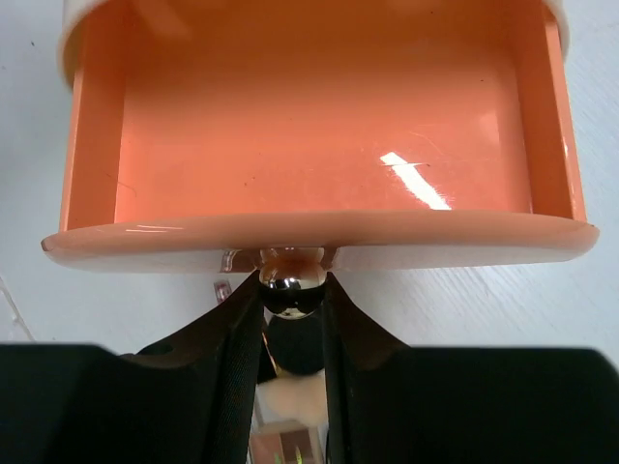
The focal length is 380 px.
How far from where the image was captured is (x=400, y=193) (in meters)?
0.159

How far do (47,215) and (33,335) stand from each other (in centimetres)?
12.4

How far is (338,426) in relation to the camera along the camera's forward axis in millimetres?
65

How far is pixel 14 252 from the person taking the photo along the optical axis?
1.287 ft

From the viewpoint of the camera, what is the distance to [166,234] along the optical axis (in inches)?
4.17

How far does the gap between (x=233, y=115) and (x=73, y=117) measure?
6.6cm

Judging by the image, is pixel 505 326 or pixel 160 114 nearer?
pixel 160 114

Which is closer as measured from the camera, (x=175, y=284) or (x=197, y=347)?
(x=197, y=347)

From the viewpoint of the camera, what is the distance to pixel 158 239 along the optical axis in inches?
4.23

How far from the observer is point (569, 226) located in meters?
0.112

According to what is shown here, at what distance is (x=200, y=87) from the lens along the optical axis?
174 millimetres

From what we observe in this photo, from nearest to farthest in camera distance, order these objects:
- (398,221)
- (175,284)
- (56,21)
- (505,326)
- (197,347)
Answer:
(197,347), (398,221), (505,326), (175,284), (56,21)

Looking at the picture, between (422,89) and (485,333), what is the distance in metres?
0.233

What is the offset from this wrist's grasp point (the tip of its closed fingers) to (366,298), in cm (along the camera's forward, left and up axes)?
(18.4, -5.6, -3.7)

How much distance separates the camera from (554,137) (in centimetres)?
13.8

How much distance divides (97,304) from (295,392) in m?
0.218

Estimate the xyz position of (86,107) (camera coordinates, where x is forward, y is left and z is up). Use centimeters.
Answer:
(16.0, 9.5, 5.5)

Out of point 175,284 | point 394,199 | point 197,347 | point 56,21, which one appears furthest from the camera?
point 56,21

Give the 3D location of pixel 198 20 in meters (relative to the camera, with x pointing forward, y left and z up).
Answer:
(0.175, 0.052, 0.101)

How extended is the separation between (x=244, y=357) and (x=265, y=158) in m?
0.096

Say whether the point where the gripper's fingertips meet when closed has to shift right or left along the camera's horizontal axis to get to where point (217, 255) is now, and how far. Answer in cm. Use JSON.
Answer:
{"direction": "left", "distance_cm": 2.3}

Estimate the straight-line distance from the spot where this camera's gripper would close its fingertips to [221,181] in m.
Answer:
0.057

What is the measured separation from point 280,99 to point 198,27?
0.053m

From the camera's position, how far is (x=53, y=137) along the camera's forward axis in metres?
0.398

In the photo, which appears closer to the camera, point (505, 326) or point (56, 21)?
point (505, 326)

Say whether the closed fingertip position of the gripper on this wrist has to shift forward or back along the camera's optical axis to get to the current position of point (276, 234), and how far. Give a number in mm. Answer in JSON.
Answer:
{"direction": "back", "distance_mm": 47}

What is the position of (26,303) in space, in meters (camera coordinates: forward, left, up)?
(0.385, 0.291, -0.067)
